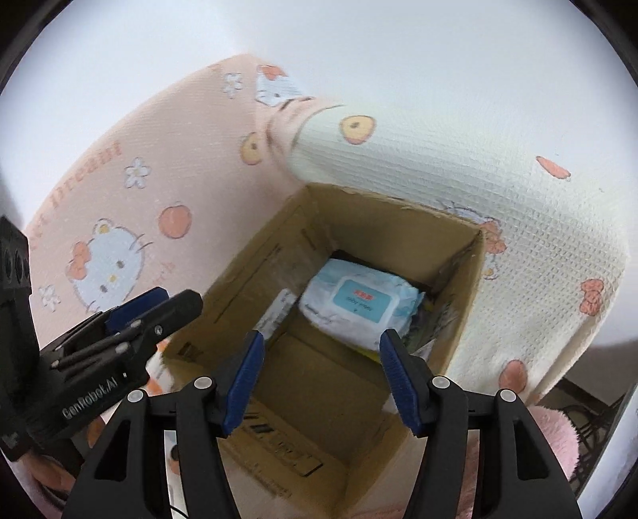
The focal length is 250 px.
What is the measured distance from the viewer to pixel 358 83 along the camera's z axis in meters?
0.34

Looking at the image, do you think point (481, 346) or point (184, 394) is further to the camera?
point (481, 346)

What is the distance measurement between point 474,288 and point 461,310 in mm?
22

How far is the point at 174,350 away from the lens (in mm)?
244

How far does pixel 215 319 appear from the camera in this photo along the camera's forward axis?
27.8cm

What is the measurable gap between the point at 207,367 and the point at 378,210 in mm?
299

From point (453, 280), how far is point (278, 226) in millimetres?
228

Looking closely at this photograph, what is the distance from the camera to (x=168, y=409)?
6.4cm

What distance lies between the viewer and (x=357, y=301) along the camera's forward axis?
1.120 feet

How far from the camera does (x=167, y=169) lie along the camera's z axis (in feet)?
1.15

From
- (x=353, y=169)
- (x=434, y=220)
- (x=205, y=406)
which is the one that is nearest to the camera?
(x=205, y=406)

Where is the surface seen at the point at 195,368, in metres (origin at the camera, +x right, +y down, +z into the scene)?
(-0.157, 0.123, 0.262)

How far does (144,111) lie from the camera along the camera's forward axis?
289mm

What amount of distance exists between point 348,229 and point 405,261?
3.61 inches

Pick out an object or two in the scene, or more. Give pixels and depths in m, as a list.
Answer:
- open cardboard box [255,256]: 0.295 m

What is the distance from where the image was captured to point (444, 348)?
0.18 m

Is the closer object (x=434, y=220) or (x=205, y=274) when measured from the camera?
(x=434, y=220)

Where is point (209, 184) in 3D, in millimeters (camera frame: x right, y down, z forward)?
(-210, -161, 410)
